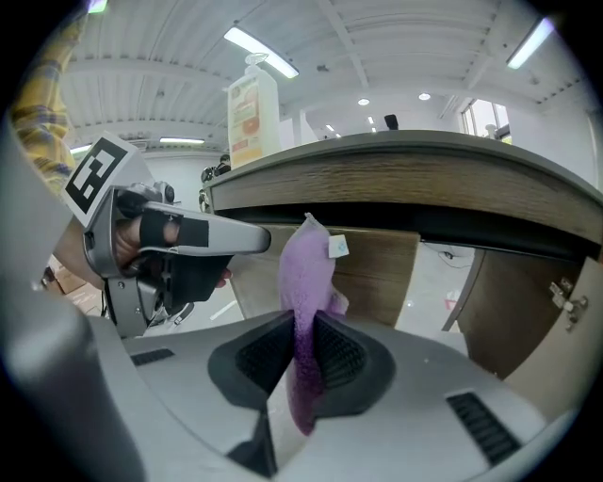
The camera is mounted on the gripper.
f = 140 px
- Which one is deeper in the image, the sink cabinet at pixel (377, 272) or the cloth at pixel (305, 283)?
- the sink cabinet
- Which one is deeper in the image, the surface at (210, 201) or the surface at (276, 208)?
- the surface at (210, 201)
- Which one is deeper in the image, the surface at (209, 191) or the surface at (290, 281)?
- the surface at (209, 191)
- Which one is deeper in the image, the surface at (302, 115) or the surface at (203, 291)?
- the surface at (302, 115)
